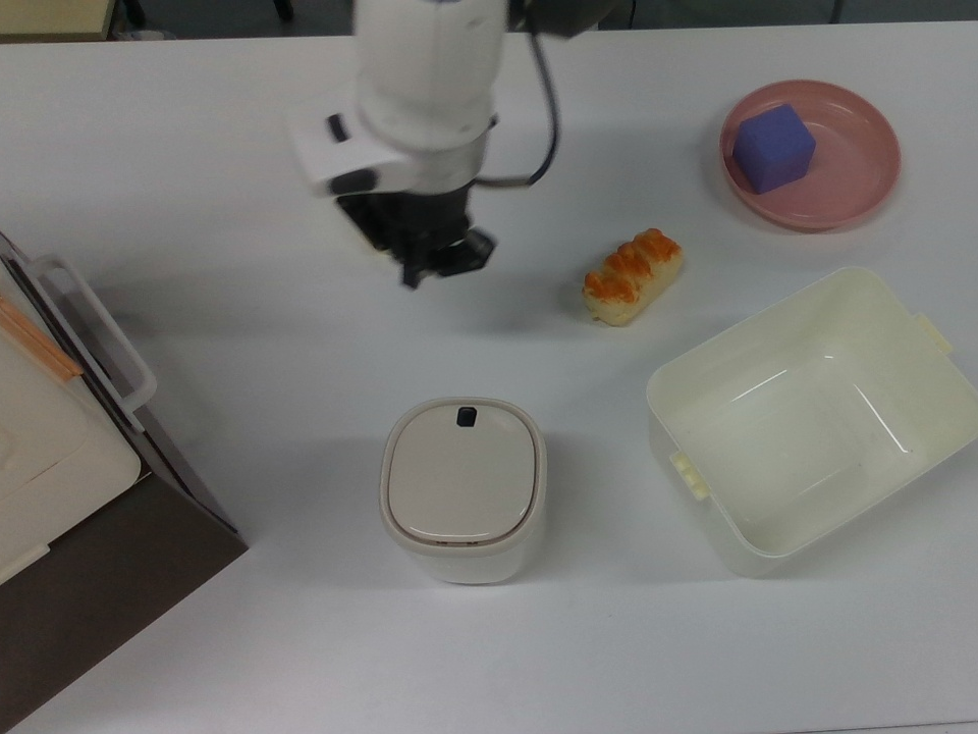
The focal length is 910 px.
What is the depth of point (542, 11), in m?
0.585
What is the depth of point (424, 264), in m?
0.742
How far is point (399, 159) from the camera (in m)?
0.577
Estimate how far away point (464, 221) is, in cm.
69.9
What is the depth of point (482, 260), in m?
0.712
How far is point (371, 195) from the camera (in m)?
0.654
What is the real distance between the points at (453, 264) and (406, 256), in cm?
5.0
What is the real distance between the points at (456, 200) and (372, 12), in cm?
17.4
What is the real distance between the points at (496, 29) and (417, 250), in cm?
24.4
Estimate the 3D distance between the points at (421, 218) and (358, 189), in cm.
6.4
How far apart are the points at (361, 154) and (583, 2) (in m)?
0.171
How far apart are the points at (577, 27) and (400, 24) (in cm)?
15.5
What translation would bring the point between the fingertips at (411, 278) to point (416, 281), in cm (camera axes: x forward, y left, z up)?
-1.2, -0.7, -0.4
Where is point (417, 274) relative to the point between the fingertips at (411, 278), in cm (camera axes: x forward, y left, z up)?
-2.4, -1.0, 0.1
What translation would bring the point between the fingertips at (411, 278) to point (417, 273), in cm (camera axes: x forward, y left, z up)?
-2.4, -1.0, 0.2
